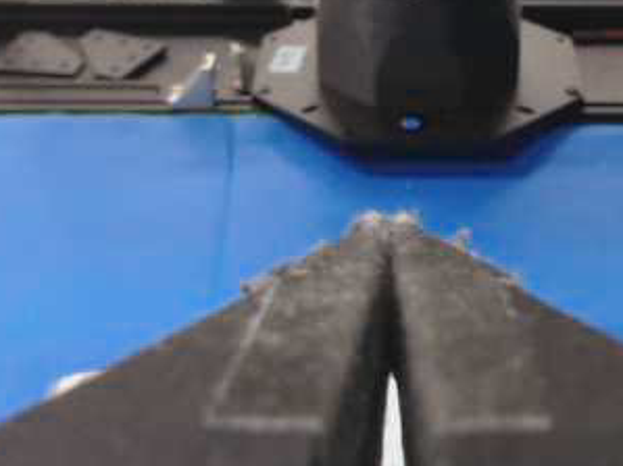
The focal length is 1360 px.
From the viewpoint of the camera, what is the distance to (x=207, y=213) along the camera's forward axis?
72.1cm

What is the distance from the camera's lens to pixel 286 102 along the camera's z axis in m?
0.783

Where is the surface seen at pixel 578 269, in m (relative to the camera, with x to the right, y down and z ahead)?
(0.133, 0.018, 0.668)

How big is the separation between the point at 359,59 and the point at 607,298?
7.77 inches

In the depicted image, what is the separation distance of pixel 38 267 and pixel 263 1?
0.327 metres

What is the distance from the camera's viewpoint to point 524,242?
2.262 feet

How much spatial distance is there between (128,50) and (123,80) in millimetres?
38

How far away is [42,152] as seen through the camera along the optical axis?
779 mm

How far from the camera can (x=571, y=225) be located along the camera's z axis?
70.2 centimetres

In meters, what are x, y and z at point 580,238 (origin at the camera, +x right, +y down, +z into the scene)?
(0.139, 0.003, 0.692)

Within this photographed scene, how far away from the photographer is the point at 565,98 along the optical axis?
2.551 feet

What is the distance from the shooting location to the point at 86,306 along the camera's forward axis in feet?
2.139

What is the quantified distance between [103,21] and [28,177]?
216 millimetres

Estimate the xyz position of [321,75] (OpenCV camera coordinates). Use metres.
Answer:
(0.006, -0.092, 0.789)

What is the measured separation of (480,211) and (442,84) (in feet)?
0.252

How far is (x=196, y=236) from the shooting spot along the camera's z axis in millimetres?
702

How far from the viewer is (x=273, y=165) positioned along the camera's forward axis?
76.1 cm
